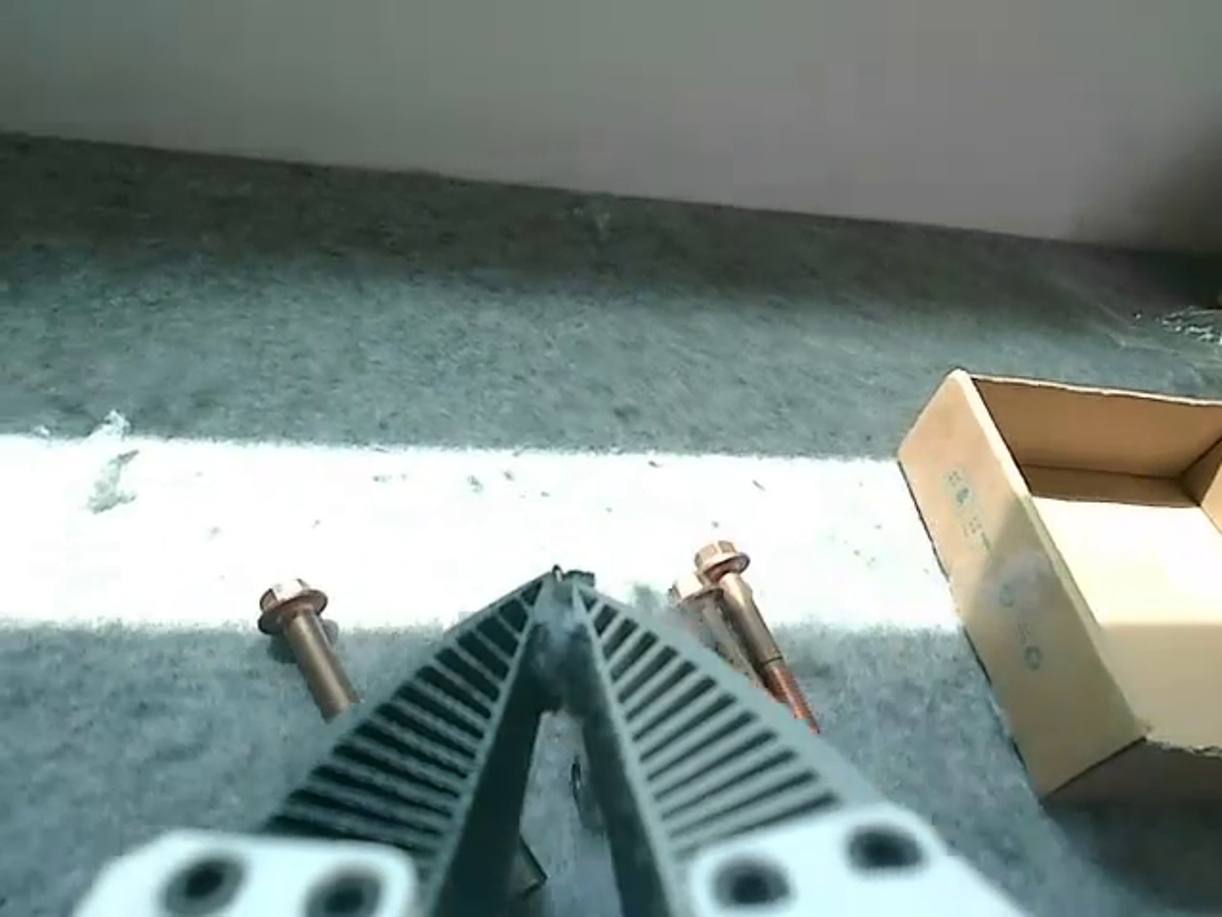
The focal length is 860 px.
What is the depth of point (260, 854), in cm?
7.2
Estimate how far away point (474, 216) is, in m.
0.434
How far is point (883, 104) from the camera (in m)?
0.462
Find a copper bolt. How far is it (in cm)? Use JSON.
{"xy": [718, 562], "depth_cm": 28.9}
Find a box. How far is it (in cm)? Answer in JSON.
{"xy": [1066, 497], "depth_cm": 37.1}
